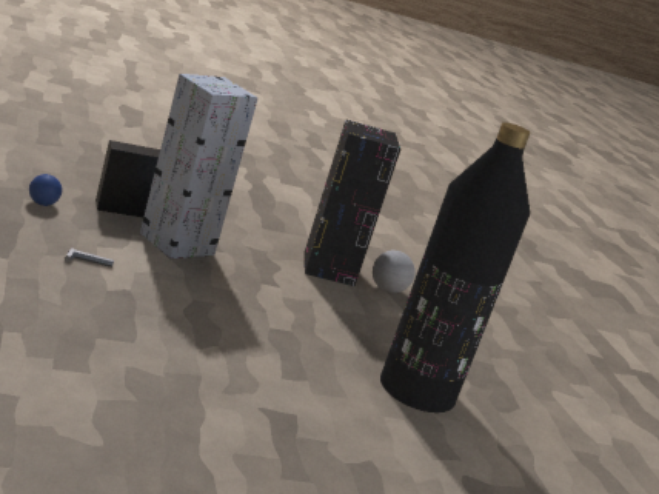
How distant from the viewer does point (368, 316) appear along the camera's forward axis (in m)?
1.197

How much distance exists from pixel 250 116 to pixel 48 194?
0.271 m

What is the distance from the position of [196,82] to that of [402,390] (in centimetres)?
43.1

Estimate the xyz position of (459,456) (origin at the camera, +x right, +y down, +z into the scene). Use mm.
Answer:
(130, 209, 964)

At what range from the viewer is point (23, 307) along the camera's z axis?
98.3 centimetres

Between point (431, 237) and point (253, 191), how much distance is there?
0.545 meters

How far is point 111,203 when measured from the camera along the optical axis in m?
1.250

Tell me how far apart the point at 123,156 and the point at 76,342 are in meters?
0.345

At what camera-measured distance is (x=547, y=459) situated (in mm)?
1007

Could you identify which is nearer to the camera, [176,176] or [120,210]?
[176,176]

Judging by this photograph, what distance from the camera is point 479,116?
8.182 ft

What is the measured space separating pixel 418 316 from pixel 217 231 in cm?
32.7

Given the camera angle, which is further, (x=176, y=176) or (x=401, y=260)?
(x=401, y=260)

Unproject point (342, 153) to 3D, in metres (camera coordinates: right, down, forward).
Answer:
(0.016, -0.117, 1.193)

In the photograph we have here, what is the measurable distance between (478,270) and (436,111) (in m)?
1.480

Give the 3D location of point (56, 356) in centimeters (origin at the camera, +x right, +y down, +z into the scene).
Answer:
(-25.8, 10.3, 91.9)

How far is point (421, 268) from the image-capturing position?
3.291 feet

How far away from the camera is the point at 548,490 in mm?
954

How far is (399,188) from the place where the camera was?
171.6 cm

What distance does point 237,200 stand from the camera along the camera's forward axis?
1428 mm
